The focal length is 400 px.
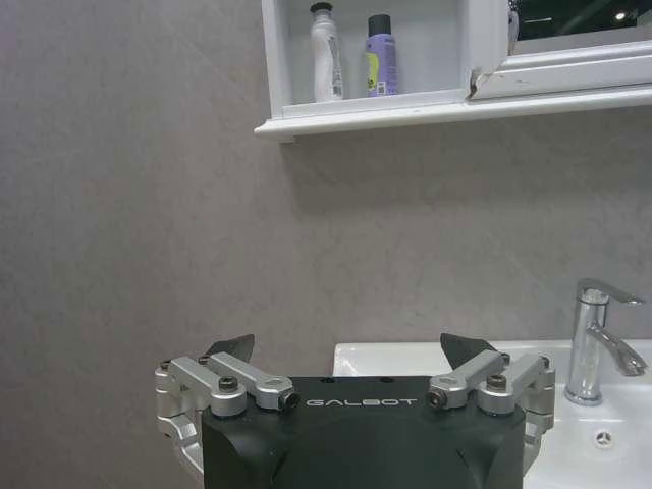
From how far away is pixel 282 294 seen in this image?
2.306 feet

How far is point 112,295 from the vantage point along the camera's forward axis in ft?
2.458

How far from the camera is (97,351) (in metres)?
0.777

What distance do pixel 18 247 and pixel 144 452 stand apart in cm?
47.3

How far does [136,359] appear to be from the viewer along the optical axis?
2.524 feet

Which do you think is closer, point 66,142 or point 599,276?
point 599,276

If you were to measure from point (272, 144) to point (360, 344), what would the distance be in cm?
36.8

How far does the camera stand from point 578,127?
1.972 feet

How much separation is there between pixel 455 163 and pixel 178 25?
0.495 meters

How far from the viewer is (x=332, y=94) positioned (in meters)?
0.572

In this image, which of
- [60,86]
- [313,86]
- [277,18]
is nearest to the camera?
[277,18]

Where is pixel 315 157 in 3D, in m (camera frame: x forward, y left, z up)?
(0.651, 0.020, 0.149)

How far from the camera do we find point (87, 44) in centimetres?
66.8

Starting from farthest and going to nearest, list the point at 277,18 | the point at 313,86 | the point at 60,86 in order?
the point at 60,86, the point at 313,86, the point at 277,18

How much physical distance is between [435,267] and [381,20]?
377 mm

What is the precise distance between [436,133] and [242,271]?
39.3 centimetres

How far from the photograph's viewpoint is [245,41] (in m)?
0.633

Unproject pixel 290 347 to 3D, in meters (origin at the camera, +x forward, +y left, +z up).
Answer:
(0.721, 0.066, -0.176)

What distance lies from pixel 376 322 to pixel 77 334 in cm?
57.7

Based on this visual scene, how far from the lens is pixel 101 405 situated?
31.56 inches

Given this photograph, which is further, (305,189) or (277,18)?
(305,189)

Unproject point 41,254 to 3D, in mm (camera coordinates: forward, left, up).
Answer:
(750, 539, -9)
